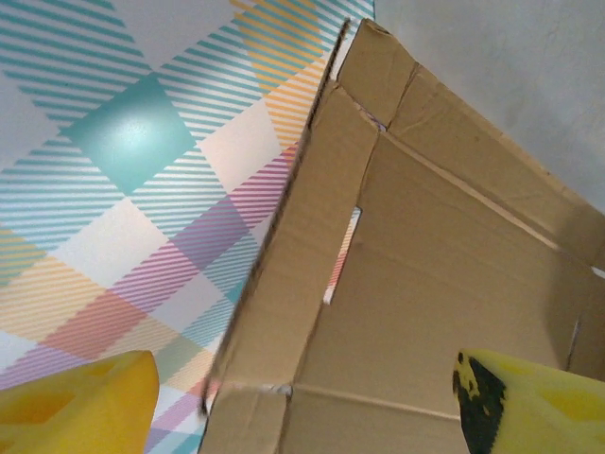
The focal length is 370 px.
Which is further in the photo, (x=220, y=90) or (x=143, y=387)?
(x=220, y=90)

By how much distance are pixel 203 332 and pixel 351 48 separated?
519 millimetres

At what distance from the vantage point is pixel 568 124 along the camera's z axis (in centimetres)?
32.9

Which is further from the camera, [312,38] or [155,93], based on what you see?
[312,38]

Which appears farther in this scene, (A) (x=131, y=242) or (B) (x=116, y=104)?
(A) (x=131, y=242)

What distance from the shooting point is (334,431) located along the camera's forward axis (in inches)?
8.41

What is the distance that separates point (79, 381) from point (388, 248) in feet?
0.602

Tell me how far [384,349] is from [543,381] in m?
0.167

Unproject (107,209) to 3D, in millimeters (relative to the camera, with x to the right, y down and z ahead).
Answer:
(-186, -18, 360)

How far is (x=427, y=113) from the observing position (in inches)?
9.33

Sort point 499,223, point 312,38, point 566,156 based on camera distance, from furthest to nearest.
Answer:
point 312,38 → point 566,156 → point 499,223

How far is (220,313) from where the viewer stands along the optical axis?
60.5 centimetres

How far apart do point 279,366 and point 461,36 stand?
13.63 inches

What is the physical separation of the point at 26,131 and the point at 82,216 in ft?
0.303

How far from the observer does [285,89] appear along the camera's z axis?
41.4cm

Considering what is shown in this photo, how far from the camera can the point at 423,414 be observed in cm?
25.2

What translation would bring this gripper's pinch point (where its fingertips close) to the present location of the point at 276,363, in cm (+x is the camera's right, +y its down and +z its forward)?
(-1.3, 3.4, 9.6)

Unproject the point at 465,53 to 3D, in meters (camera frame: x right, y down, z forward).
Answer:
(0.165, -0.173, 0.364)

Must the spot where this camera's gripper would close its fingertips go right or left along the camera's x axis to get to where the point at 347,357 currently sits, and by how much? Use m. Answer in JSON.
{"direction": "right", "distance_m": 0.027}

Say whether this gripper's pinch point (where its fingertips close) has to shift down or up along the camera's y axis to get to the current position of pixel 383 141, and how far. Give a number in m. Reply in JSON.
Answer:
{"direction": "up", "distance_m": 0.086}

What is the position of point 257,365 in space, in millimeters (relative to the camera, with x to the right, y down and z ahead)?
(-20, 67, 182)

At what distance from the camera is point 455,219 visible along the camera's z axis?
10.25 inches

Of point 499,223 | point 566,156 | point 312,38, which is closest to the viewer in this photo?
point 499,223

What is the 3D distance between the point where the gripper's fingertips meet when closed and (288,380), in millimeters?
113

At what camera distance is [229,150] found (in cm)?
41.4

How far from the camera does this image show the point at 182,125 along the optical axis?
1.177 feet

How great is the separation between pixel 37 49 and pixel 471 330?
368 millimetres
